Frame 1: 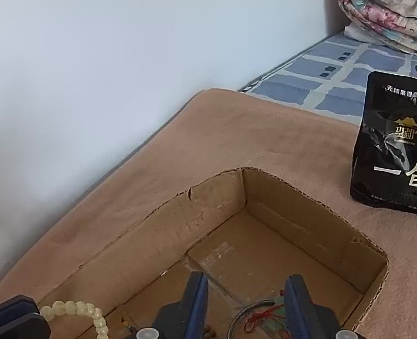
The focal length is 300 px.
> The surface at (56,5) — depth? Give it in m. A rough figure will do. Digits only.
0.28
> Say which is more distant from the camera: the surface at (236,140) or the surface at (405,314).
surface at (236,140)
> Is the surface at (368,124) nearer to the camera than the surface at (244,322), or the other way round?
surface at (244,322)
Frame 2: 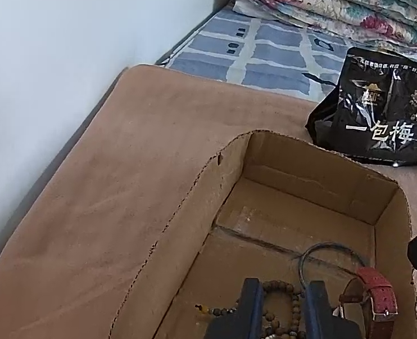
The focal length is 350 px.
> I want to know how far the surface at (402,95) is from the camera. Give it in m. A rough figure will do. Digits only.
0.38
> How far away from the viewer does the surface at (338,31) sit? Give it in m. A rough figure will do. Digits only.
1.01
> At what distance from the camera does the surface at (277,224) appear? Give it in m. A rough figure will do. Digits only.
0.32
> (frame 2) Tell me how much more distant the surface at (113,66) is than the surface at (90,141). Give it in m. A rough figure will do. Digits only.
0.09
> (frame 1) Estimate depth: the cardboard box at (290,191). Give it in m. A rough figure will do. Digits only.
0.25
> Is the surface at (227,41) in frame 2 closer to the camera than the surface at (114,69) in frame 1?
No
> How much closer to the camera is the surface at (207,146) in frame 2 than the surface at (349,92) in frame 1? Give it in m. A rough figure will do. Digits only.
0.12
